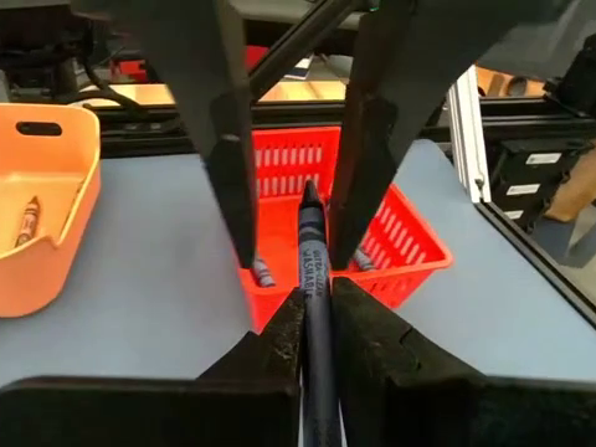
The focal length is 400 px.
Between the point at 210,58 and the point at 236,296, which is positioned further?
the point at 236,296

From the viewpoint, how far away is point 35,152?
291 mm

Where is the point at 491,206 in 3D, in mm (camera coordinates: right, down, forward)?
(167, -15, 366)

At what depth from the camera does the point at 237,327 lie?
9.08 inches

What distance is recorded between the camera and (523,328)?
10.32 inches

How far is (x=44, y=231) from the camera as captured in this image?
0.855 ft

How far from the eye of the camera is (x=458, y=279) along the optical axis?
287 millimetres

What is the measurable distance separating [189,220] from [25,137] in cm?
13.8

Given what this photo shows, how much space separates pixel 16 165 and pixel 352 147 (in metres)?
0.300

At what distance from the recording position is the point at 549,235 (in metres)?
0.900

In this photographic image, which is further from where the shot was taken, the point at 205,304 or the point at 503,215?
the point at 503,215

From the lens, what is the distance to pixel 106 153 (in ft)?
1.112

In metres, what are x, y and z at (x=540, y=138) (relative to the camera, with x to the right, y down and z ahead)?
(0.278, -0.098, 0.487)

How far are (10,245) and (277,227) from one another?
181 mm

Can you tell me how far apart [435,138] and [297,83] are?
0.197 metres

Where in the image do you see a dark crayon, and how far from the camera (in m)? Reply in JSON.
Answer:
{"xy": [311, 248], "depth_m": 0.112}

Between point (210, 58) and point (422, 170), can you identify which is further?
point (422, 170)

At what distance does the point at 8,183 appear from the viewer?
0.290m
